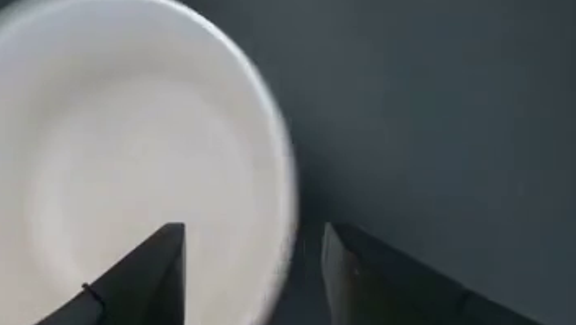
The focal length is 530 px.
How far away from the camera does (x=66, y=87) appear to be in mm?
259

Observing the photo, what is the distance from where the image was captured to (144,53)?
24.9cm

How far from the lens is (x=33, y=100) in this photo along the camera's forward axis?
0.25 meters

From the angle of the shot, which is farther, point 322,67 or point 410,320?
point 322,67

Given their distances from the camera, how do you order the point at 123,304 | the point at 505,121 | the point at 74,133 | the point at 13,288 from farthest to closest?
the point at 505,121 > the point at 74,133 > the point at 13,288 > the point at 123,304

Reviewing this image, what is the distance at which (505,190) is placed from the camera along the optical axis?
35.6cm

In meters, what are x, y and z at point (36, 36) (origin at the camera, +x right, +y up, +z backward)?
(-0.119, 0.060, -0.233)

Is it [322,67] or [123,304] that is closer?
[123,304]

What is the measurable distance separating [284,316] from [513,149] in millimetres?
184

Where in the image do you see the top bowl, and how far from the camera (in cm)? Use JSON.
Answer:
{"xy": [100, 175], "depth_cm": 28.3}

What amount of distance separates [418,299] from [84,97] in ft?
0.78

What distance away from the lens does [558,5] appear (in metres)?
0.36

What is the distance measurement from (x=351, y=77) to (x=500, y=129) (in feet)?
0.33

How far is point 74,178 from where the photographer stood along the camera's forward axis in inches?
10.98

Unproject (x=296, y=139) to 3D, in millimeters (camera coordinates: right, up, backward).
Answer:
(4, 16, -377)

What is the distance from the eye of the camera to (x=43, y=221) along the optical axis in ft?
0.88

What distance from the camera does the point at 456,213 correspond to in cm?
35.9

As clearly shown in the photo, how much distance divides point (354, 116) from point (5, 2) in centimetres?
30.9
